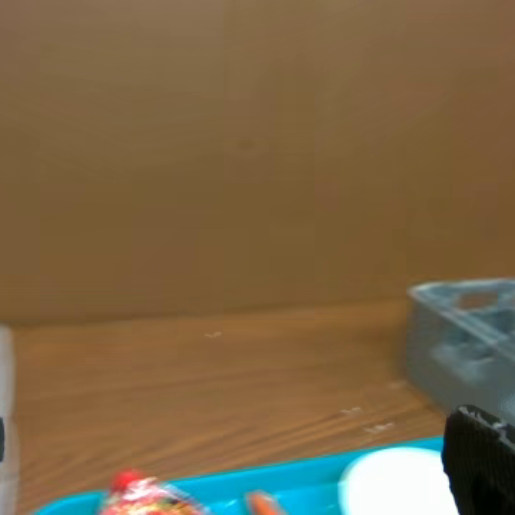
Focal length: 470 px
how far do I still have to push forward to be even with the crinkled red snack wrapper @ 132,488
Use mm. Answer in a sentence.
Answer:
The remaining forward travel before the fingers are even with the crinkled red snack wrapper @ 132,488 is 154 mm.
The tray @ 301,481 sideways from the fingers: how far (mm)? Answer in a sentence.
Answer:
The lateral offset of the tray @ 301,481 from the gripper fingertips is 63 mm right.
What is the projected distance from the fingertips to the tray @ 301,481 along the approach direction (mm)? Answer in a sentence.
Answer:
Along where the gripper points, the separation between its tips and the tray @ 301,481 is 189 mm.
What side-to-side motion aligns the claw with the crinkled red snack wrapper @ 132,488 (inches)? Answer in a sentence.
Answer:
The left/right gap between the gripper fingers and the crinkled red snack wrapper @ 132,488 measures 2.6 in left.
